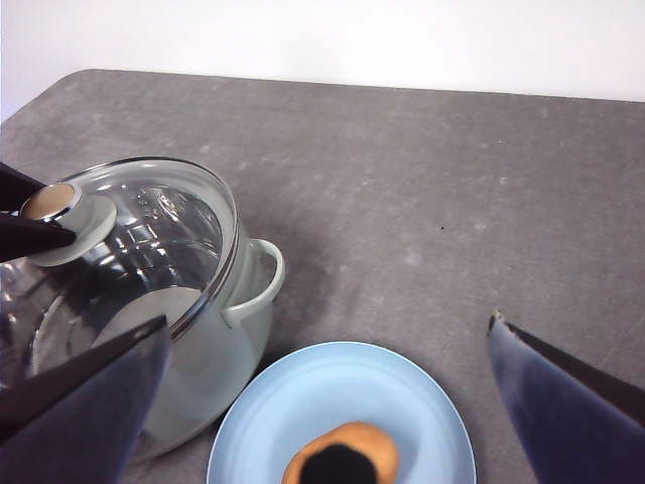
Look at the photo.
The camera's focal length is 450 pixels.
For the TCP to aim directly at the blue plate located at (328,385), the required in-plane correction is zero centimetres to the left and nineteen centimetres down.
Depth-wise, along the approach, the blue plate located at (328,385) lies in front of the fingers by twenty-one centimetres.
